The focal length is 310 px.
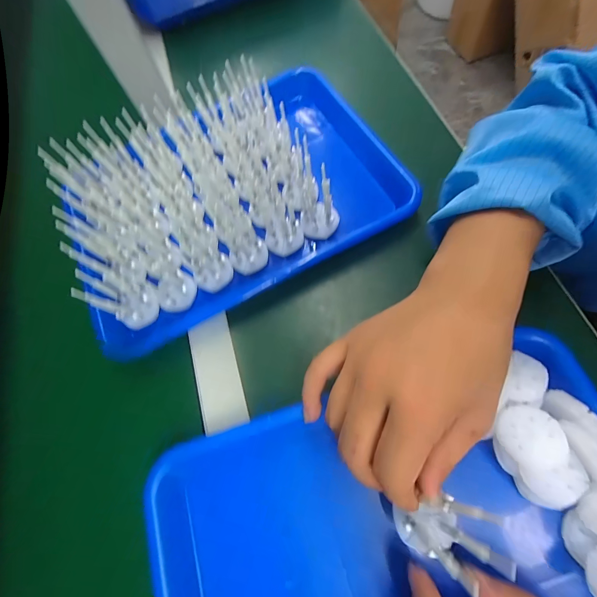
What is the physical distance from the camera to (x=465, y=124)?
3.938 ft

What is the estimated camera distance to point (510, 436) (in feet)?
0.680

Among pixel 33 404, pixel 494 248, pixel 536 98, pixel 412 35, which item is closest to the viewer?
pixel 494 248

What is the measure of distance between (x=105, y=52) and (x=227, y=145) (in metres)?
0.146

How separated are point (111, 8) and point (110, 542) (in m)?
0.688

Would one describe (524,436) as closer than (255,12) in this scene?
Yes

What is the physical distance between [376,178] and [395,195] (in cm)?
3.1

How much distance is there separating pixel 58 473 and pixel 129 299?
1.397 ft

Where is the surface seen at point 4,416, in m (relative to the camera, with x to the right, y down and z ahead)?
(-0.451, 0.182, 0.473)

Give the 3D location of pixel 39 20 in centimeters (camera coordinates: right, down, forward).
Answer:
(-32.8, -35.2, 39.0)

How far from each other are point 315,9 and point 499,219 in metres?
0.513

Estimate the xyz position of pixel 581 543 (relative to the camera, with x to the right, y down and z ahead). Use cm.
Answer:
(18.4, 15.9, 20.0)

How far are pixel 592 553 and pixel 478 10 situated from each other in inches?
74.11

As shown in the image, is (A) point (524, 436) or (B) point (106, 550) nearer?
(A) point (524, 436)

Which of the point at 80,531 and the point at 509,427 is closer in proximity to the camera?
the point at 509,427

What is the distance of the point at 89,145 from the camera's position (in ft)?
1.018

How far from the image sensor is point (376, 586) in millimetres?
215

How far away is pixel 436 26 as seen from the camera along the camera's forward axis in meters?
1.443

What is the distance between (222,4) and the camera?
472 mm

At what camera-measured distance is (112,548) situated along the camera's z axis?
1.533 ft

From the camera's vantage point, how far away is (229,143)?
34.2 cm

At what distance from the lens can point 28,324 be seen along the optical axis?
0.525 m

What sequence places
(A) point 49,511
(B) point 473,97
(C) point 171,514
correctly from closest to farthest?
(C) point 171,514 → (A) point 49,511 → (B) point 473,97
